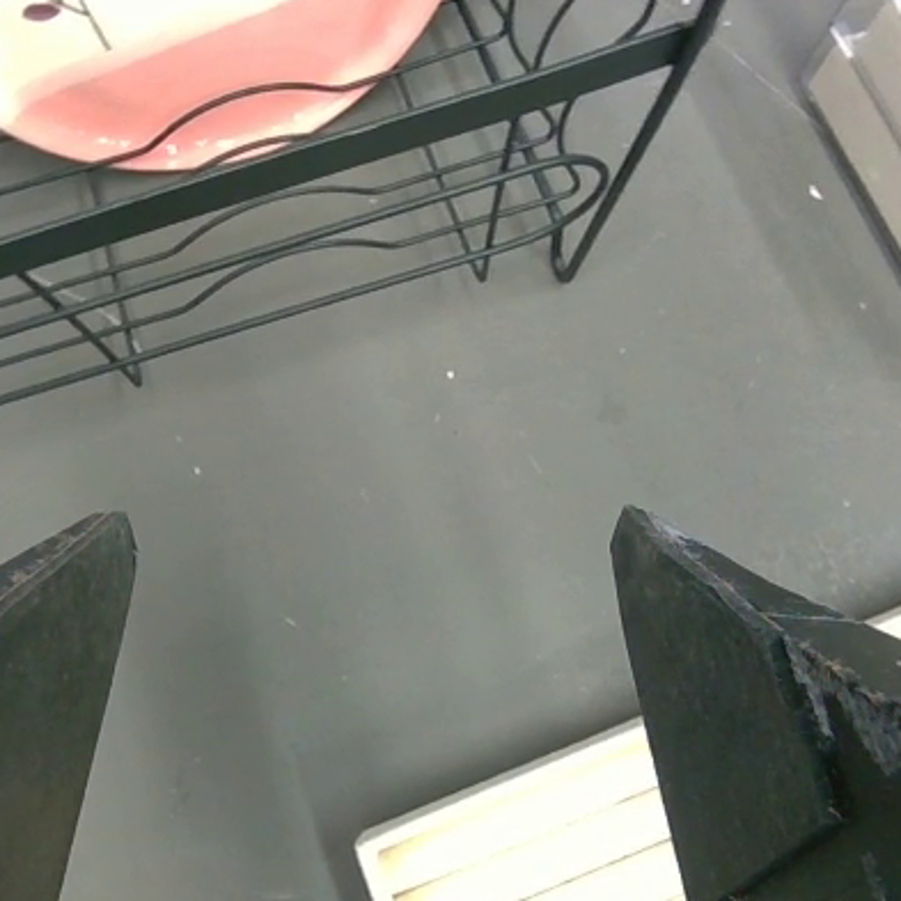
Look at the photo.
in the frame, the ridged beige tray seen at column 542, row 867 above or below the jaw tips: below
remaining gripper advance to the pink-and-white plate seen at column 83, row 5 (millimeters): 236
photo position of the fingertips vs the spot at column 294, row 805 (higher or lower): higher
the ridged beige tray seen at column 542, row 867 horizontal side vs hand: right
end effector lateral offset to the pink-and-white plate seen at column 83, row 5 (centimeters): 10.3 left
